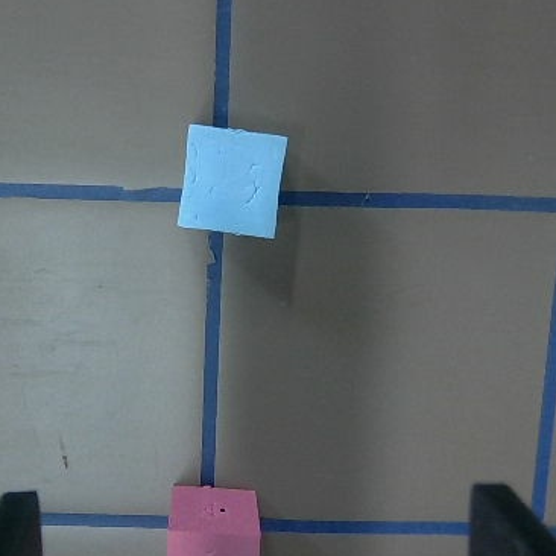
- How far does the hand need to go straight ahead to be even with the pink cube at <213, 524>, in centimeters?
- About 28.3 cm
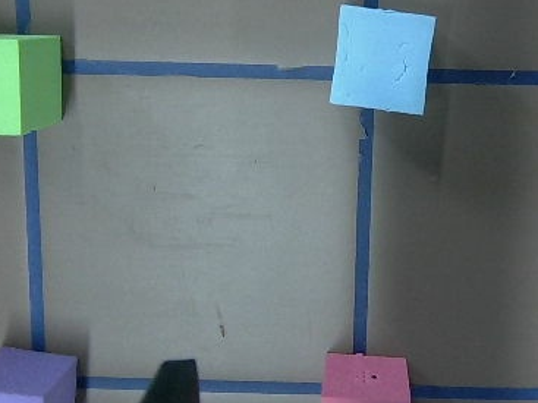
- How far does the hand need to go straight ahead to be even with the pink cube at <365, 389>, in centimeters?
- About 28.6 cm
